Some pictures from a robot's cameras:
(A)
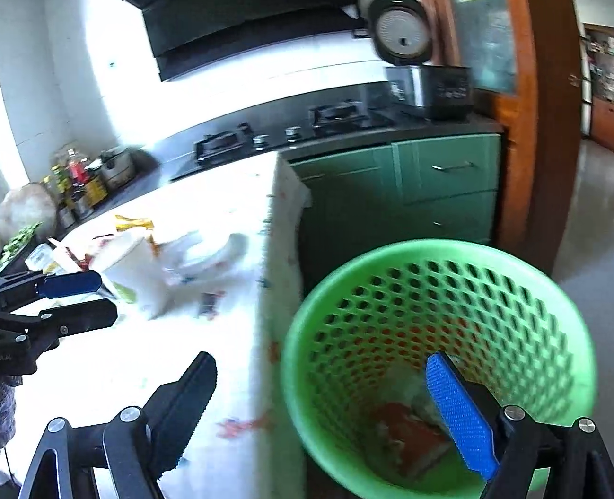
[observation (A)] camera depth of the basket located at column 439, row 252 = 30.1 cm
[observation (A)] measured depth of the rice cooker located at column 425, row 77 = 72.2 cm
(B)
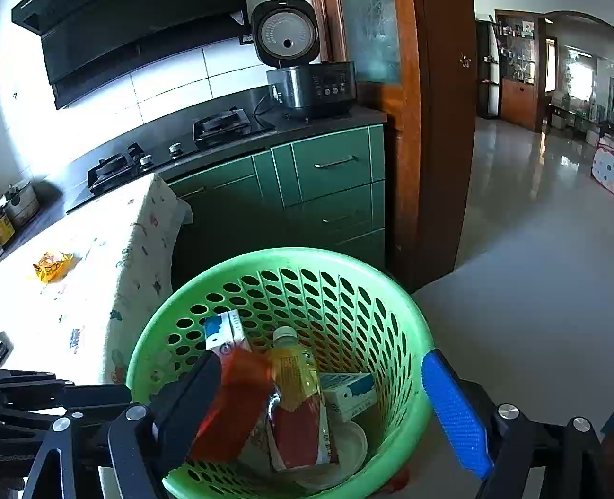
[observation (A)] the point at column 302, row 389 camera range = 20.2 cm
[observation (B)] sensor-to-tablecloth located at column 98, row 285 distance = 31.3 cm
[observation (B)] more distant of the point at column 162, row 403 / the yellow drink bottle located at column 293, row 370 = the yellow drink bottle located at column 293, row 370
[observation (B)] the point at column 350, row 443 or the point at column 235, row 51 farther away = the point at column 235, row 51
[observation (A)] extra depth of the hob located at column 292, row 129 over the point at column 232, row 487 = 75.6 cm
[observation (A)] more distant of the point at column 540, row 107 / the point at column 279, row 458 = the point at column 540, row 107
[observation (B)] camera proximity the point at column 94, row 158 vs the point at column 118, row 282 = the point at column 118, row 282
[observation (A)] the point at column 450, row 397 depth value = 8.0 cm
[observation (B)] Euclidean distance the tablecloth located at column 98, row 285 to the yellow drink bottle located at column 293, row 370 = 27.9 cm
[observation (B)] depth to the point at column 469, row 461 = 5.7 cm
